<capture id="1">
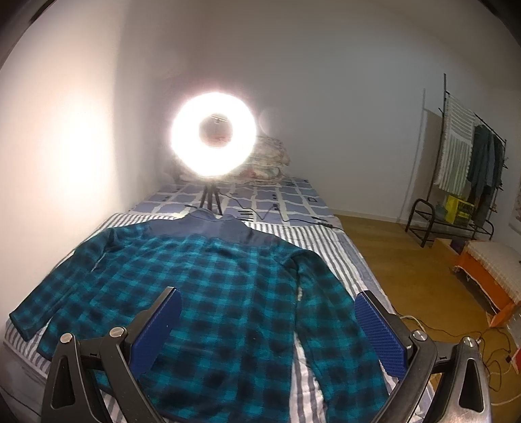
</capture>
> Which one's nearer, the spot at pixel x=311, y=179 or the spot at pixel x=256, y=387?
spot at pixel x=256, y=387
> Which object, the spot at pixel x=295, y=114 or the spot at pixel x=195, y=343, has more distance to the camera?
spot at pixel x=295, y=114
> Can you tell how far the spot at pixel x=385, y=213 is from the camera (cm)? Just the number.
195.9
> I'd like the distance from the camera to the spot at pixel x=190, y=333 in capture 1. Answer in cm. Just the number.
31.5
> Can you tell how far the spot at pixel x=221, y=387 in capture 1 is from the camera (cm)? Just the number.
21.8
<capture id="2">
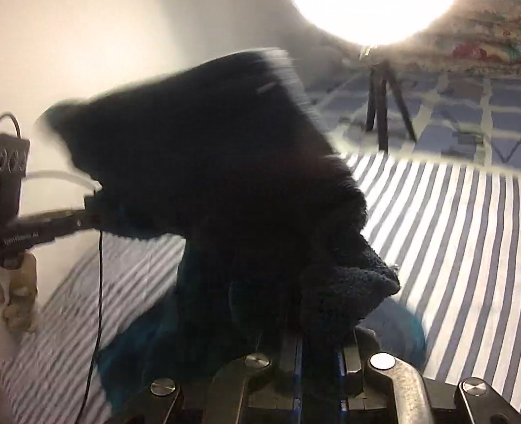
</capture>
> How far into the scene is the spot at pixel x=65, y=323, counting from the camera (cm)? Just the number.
42.5
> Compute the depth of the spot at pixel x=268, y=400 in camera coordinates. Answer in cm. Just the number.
6.7
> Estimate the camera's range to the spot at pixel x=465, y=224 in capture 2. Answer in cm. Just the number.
32.4
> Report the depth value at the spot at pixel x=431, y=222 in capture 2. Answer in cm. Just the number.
34.9
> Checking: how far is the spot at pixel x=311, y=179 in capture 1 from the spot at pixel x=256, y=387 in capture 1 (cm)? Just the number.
177.3
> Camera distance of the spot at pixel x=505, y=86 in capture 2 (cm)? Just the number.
60.6
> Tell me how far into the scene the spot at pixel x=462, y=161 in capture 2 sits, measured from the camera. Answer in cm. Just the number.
42.7
